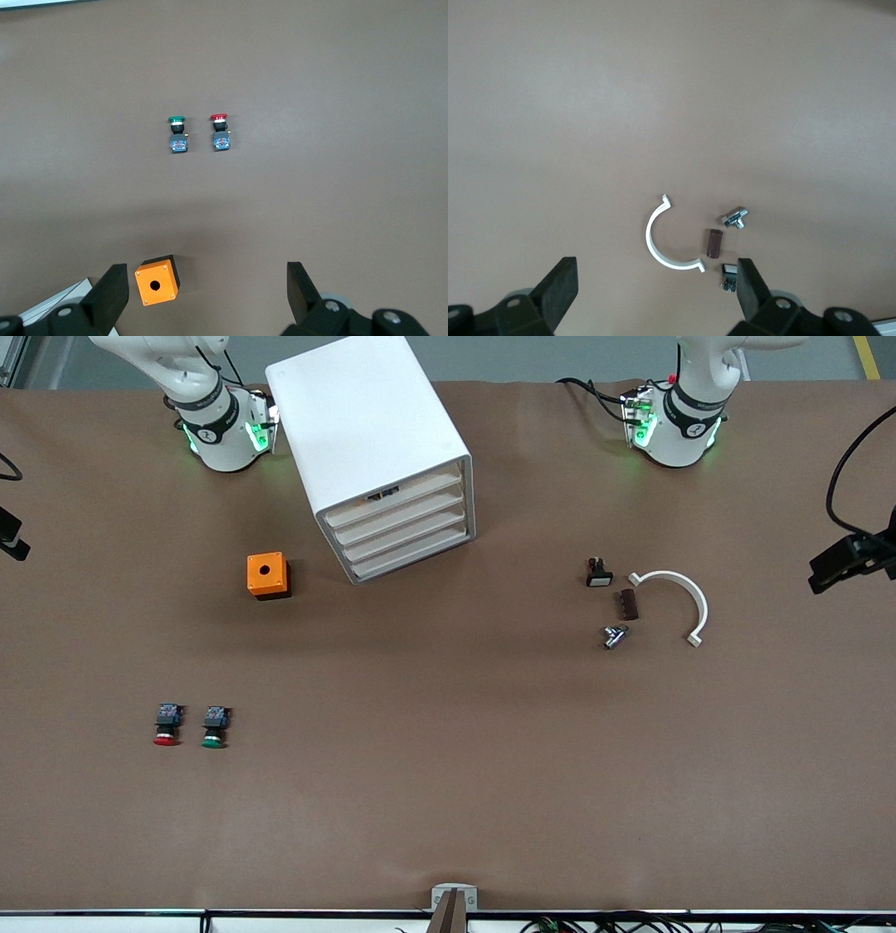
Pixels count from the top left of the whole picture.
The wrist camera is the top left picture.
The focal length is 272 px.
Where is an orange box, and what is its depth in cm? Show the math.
Location: (156, 279)
Edge pixels: (152, 260), (162, 302)
Apparent span = sqrt((162 - 152)^2 + (302 - 260)^2) = 43 px
Physical span: about 9.2 cm
Distance from the camera = focal length * physical span / apparent span = 272 * 9.2 / 43 = 58.2 cm
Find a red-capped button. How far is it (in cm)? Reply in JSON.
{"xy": [220, 133], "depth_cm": 59.5}
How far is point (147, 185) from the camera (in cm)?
63.2
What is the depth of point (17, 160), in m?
0.632
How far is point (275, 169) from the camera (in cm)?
62.5
